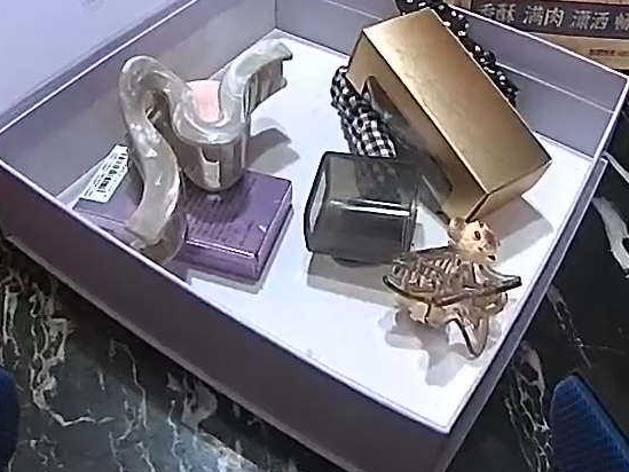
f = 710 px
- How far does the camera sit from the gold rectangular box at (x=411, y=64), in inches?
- The gold rectangular box at (x=411, y=64) has a depth from the camera of 12.5 in.
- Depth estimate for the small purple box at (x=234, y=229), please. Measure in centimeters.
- The depth of the small purple box at (x=234, y=229) is 30.0 cm.
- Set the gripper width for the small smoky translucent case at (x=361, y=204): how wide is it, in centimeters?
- From the image, the width of the small smoky translucent case at (x=361, y=204) is estimated at 4.5 cm.
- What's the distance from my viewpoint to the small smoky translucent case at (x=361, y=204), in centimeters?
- The small smoky translucent case at (x=361, y=204) appears at a camera distance of 28.6 cm.
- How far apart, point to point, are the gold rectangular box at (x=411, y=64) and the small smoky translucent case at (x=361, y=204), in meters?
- The segment joining the gold rectangular box at (x=411, y=64) and the small smoky translucent case at (x=361, y=204) has a length of 0.076 m.
